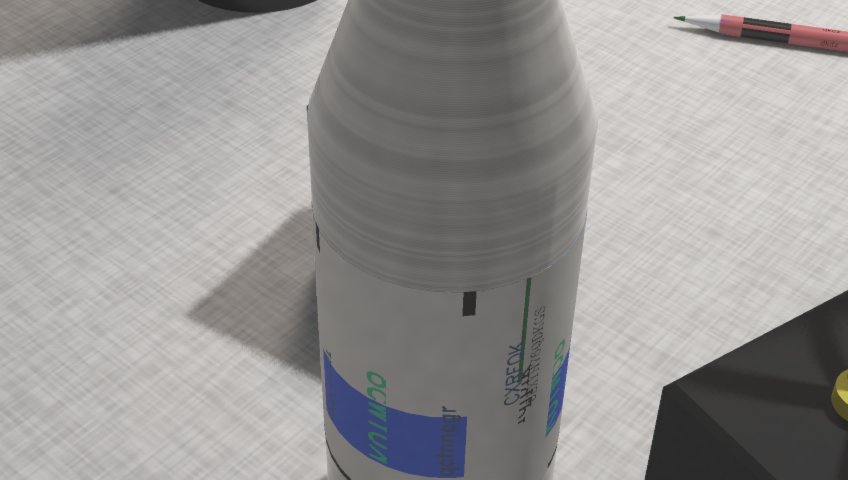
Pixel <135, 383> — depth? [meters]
0.396

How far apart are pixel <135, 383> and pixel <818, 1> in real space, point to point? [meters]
0.344

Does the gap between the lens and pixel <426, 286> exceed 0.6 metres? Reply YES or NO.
NO

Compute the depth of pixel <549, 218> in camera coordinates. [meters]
0.258

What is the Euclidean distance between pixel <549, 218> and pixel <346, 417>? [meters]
0.077

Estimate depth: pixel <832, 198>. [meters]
0.467

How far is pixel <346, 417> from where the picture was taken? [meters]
0.304

